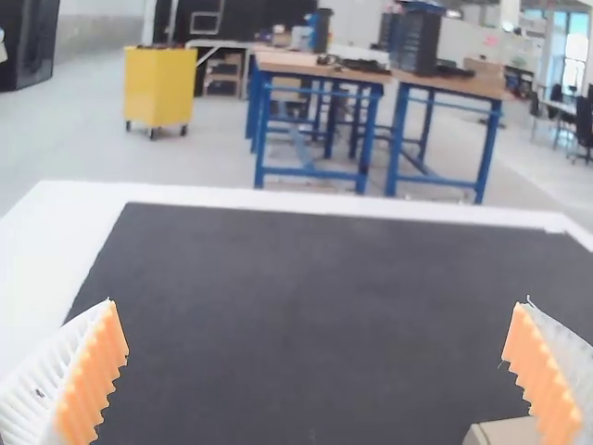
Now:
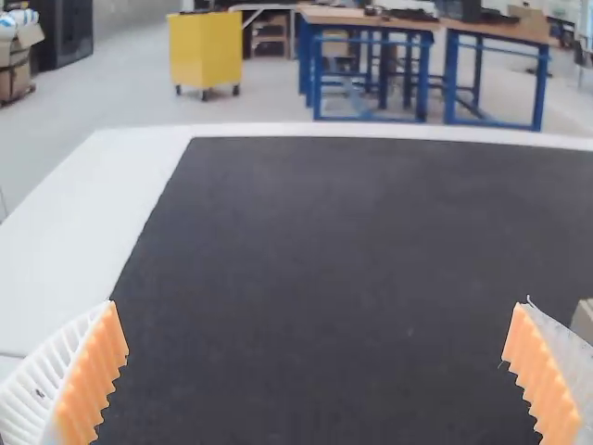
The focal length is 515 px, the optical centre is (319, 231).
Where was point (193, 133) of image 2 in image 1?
[129, 195]
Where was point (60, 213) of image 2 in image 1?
[4, 275]
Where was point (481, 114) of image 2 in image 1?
[425, 170]
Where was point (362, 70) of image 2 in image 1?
[311, 117]
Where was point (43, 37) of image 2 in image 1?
[6, 57]
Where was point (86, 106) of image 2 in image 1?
[40, 133]
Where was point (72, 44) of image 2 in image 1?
[33, 67]
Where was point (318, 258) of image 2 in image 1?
[240, 349]
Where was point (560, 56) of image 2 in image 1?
[515, 106]
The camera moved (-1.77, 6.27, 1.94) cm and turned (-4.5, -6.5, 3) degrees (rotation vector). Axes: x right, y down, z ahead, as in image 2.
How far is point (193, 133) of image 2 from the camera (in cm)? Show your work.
Match in image 1: (129, 195)
Lens distortion: too large to triangulate
Depth ≈ 99.3 cm
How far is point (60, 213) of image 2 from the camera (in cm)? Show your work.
Match in image 1: (4, 275)
Lens distortion: too large to triangulate
Depth ≈ 65.5 cm
